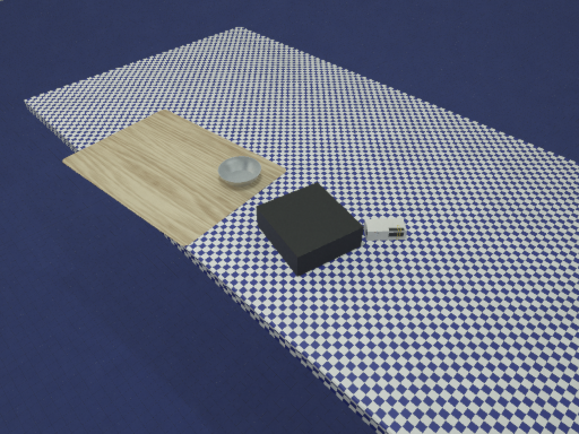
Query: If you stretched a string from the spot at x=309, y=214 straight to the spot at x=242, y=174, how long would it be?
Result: about 0.208 m
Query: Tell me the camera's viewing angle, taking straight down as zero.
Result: about 46°
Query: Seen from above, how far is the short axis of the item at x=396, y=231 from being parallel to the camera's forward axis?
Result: about 2°
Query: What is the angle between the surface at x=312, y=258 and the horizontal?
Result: about 90°
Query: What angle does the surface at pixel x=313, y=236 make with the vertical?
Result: about 90°
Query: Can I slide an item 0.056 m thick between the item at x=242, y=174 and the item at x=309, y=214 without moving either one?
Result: yes
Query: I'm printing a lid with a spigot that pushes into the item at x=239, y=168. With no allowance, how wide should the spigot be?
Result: about 0.080 m
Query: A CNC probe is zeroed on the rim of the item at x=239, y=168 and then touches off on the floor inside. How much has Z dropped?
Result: about 0.023 m
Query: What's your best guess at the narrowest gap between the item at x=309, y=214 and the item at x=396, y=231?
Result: about 0.016 m
